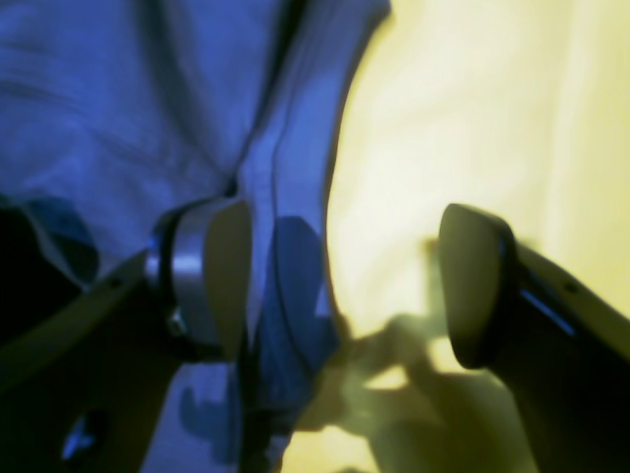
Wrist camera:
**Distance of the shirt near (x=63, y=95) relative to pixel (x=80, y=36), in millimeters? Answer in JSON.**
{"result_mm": 22}

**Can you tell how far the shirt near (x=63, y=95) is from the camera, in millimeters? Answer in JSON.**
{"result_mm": 150}

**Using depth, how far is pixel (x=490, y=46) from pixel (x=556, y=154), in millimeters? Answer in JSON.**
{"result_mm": 50}

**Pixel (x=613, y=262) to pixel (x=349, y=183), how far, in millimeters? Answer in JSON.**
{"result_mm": 110}

